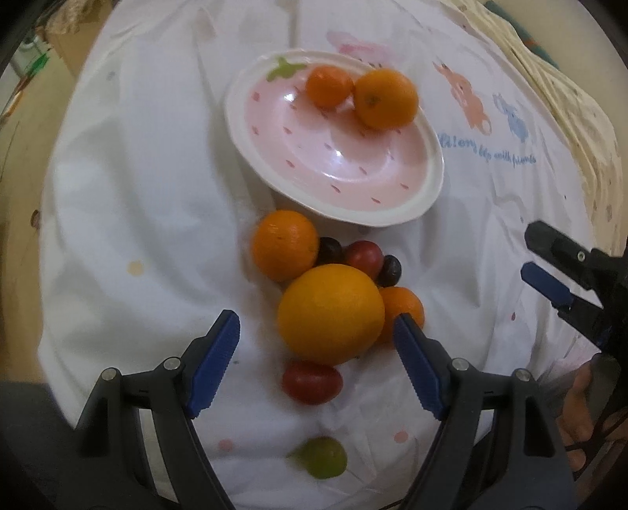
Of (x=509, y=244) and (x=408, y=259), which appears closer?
(x=408, y=259)

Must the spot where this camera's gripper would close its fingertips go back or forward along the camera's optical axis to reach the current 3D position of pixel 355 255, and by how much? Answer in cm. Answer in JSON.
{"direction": "forward", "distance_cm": 3.1}

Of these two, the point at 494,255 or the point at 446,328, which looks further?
the point at 494,255

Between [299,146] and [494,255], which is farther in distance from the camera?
[494,255]

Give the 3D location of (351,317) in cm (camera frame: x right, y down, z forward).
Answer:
(1.8, 3.3, 11.9)

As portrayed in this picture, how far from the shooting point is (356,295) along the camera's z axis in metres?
0.12

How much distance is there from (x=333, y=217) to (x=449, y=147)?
18.4 cm

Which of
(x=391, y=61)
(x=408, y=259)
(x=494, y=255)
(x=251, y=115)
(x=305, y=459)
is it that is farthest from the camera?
(x=391, y=61)

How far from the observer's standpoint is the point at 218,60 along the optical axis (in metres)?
0.16

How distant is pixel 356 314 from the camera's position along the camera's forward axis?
12.0cm

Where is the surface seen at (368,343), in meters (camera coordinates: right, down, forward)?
(0.030, 0.051, 0.127)

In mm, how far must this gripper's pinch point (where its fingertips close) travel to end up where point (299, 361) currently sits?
39

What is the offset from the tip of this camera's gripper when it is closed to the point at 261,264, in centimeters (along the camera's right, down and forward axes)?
(-3.1, -2.8, 0.5)

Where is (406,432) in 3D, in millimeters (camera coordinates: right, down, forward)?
(68, 134, 134)

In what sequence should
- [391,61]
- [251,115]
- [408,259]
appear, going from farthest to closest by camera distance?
1. [391,61]
2. [408,259]
3. [251,115]

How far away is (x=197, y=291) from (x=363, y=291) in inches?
3.83

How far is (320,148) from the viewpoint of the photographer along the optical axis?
18.9 cm

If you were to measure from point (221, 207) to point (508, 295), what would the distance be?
0.30 metres

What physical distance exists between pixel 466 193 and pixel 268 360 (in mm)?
236

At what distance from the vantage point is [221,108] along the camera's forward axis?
0.16 m

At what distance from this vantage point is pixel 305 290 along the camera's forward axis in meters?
0.12

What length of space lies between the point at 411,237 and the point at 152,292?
0.653ft

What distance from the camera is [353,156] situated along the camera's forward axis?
19.7 cm

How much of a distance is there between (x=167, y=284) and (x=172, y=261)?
0.01 m

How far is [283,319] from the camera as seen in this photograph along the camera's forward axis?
0.12m

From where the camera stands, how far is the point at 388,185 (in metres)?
0.20

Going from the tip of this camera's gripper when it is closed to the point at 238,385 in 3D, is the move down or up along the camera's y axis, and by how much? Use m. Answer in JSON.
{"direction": "down", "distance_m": 0.047}
